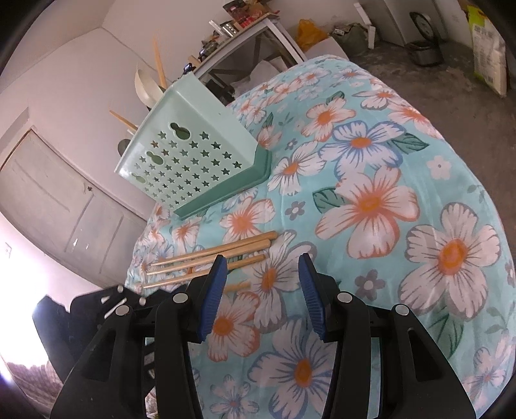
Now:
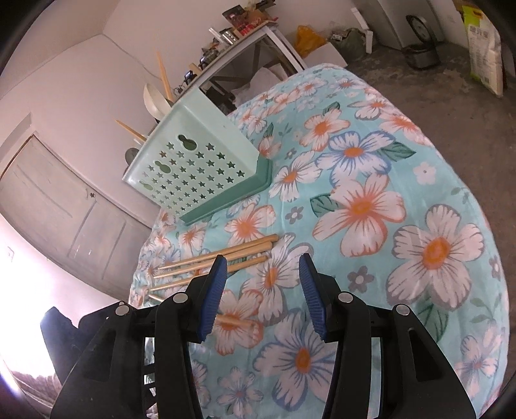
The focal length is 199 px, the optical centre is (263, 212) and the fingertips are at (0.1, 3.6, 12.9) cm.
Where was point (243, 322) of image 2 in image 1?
[237, 328]
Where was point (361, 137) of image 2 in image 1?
[368, 126]
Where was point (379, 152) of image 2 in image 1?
[389, 143]
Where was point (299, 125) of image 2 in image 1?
[300, 115]
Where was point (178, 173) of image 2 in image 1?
[170, 164]
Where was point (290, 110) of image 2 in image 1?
[291, 100]
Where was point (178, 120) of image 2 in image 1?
[170, 107]
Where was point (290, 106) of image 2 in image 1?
[291, 95]
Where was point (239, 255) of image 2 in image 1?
[234, 253]
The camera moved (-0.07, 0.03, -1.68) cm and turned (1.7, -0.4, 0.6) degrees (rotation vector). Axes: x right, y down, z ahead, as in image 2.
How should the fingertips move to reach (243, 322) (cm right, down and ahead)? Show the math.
In image 1: (237, 328)
Lens distortion: significant, but it mostly cancels in the depth
Corrected for the turn = (237, 328) rotated by (-1.7, 0.4, -0.6) degrees = (239, 336)
Parallax in y = 336 - 322 = 14 px
Pixels from centre = 336 - 212 = 124 px
Depth = (focal length * move down - pixels from centre * move ahead) / parallax = (199 * 0.03 - 124 * (-1.68)) / 14 = (5.97 - (-208.32)) / 14 = 214.29 / 14 = 15.3 cm
Right of the camera ≈ -1.8 cm
Down from the camera ≈ 9.6 cm
Offset = (right, down, depth) - fingertips = (-1.8, 9.6, 15.3) - (0.1, 3.6, 12.9) = (-1.9, 6.0, 2.4) cm
Between the fingers? no
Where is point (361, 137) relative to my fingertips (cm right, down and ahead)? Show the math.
In image 1: (368, 126)
Lens distortion: too large to triangulate
Depth ≈ 16.2 cm
Right of the camera ≈ 9.3 cm
Down from the camera ≈ -7.1 cm
Offset = (right, down, depth) - fingertips = (9.3, -7.1, 16.2) - (0.1, 3.6, 12.9) = (9.2, -10.7, 3.3) cm
Between the fingers? no
